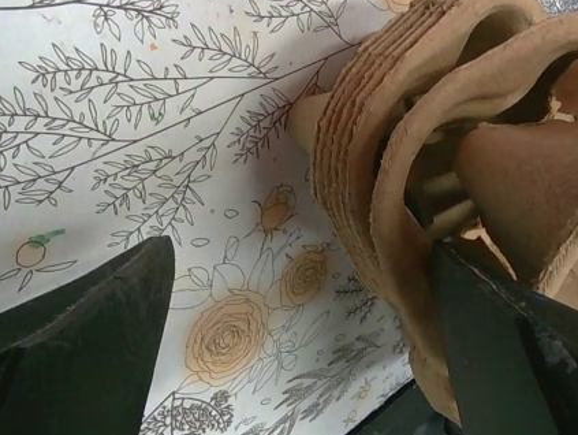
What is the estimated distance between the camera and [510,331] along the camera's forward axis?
0.301ft

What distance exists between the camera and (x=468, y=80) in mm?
136

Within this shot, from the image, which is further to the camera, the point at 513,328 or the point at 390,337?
the point at 390,337

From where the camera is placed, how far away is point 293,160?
0.695ft

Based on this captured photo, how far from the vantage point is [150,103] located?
0.17 m

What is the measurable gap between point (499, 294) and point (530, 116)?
0.08m

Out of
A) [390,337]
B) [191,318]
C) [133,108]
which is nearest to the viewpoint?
[133,108]

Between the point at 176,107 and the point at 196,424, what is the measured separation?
0.13 metres

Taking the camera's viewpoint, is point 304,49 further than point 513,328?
Yes

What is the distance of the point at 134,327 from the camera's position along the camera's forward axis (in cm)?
12.0

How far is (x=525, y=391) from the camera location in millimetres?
86

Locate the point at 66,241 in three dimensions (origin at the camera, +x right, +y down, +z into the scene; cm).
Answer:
(-6.8, 0.7, 16.6)

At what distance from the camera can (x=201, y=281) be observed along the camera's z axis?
204 mm

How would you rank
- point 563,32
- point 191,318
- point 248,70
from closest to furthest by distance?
point 563,32 → point 248,70 → point 191,318

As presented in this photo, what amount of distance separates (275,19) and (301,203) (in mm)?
74

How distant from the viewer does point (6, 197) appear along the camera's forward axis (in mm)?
151

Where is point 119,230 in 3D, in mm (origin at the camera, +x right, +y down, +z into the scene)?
(-55, 4, 176)

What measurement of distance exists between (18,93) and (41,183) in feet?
0.09

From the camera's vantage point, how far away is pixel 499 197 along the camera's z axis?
137 mm

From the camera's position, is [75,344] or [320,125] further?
[320,125]

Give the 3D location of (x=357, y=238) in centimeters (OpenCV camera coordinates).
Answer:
(2.1, 0.6, 16.4)

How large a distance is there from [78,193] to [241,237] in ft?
0.21

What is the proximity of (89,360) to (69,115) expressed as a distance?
8.4cm
